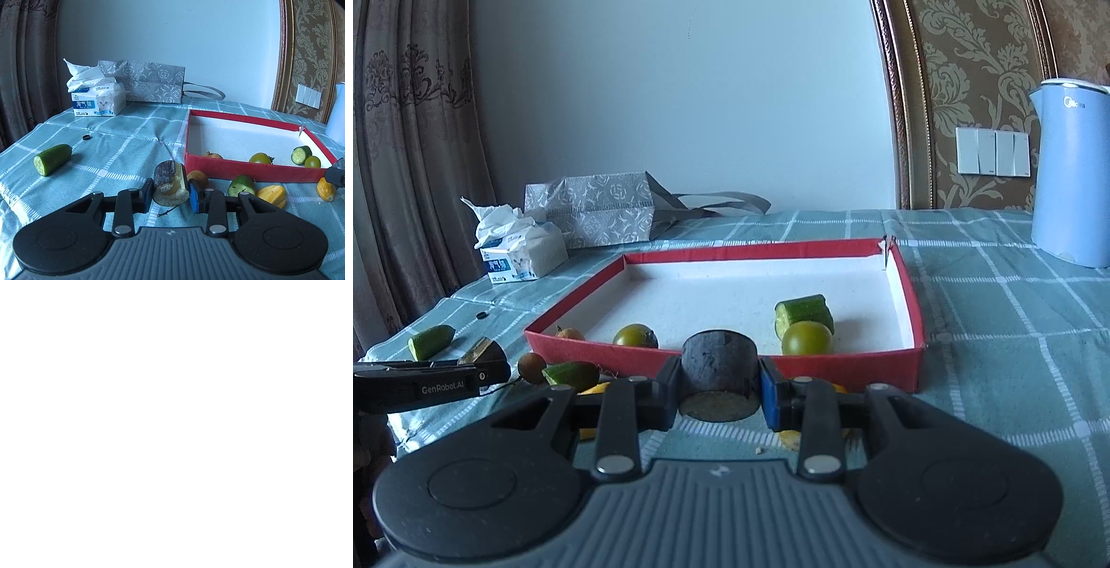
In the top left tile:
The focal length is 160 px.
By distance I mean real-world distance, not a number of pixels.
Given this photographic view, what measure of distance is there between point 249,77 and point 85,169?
0.74 meters

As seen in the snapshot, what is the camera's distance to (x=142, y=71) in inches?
17.64

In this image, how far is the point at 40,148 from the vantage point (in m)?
0.24

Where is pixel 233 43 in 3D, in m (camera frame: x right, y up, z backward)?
(0.285, 0.453, -0.589)

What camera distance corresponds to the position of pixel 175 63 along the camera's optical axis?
0.69 m

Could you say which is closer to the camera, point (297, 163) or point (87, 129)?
point (297, 163)

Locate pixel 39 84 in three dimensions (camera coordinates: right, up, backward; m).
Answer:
(-0.694, 0.313, -0.595)

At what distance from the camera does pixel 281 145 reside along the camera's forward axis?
0.950ft

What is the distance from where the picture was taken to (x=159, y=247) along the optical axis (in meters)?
0.05

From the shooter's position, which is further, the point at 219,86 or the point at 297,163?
the point at 219,86

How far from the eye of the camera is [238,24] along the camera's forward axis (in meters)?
0.53

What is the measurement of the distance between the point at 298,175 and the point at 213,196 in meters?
0.19

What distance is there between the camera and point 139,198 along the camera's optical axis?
100 millimetres

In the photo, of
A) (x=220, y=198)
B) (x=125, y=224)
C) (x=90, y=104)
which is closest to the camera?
(x=125, y=224)

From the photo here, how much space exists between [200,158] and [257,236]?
14.0 cm

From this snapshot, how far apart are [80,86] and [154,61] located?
45.5 cm

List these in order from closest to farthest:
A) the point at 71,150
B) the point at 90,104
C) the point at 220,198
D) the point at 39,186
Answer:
the point at 220,198
the point at 39,186
the point at 71,150
the point at 90,104

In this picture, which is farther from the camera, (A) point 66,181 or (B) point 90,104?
(B) point 90,104

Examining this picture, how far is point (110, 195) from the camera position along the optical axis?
6.70 inches

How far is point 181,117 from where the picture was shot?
39.1cm

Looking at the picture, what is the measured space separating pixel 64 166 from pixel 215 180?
22.2 cm

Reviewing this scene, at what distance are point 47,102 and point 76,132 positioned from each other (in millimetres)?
691

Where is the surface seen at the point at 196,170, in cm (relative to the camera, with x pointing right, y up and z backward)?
(3.1, -3.3, -18.9)
